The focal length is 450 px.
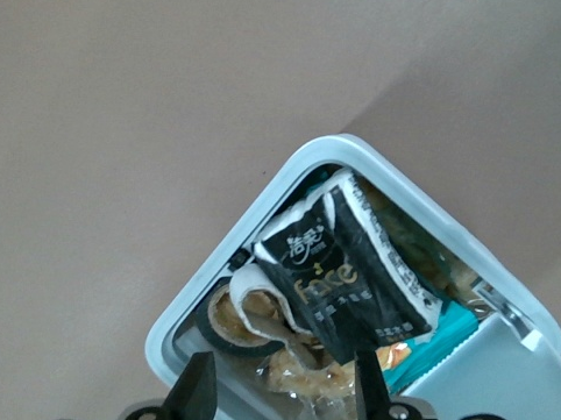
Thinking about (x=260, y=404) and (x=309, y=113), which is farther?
(x=309, y=113)

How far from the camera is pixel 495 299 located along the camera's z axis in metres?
0.184

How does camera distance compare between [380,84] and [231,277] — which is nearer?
[231,277]

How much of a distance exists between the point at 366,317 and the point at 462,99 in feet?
0.575

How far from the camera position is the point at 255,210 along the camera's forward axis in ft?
0.653

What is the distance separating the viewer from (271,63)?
30.2 centimetres

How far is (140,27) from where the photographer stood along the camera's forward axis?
0.316 metres

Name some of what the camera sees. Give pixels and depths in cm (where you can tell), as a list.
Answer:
- black tape ring (218, 329)
- curled white strip (258, 294): 20.3 cm

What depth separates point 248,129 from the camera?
1.032 ft

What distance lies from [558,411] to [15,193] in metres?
0.380

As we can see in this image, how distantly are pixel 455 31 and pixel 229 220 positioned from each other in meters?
0.198

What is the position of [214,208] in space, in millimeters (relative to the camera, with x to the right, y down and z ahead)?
(-47, -1, 331)

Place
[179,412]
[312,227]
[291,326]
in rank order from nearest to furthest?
[179,412]
[312,227]
[291,326]

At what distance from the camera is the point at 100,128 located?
0.336 metres

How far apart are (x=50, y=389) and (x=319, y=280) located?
32.8 centimetres

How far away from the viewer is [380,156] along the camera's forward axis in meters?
0.185

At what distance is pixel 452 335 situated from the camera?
20.2 cm

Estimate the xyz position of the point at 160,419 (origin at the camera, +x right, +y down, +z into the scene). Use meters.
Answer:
(-0.030, 0.053, 0.116)
